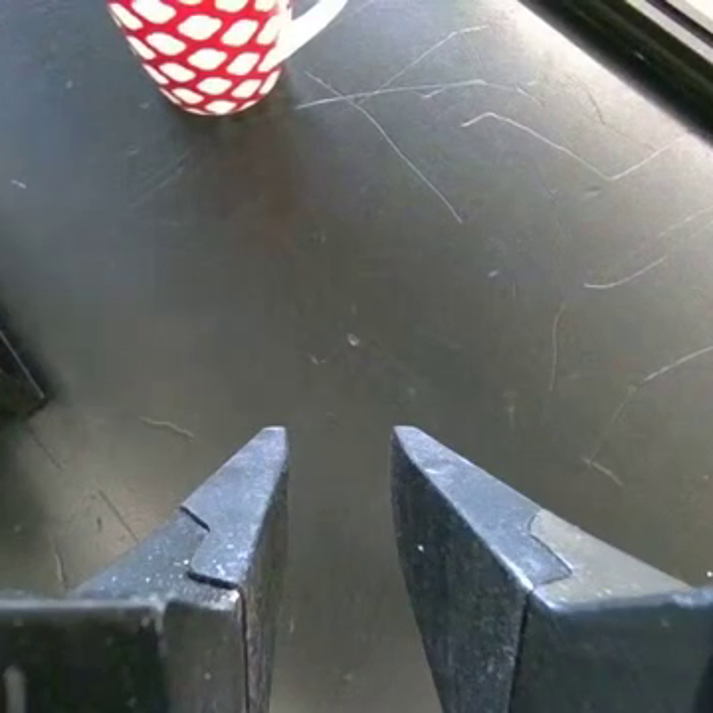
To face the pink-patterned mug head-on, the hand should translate 0.042 m left and 0.082 m up.
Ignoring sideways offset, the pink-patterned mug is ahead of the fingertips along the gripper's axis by 0.187 m.
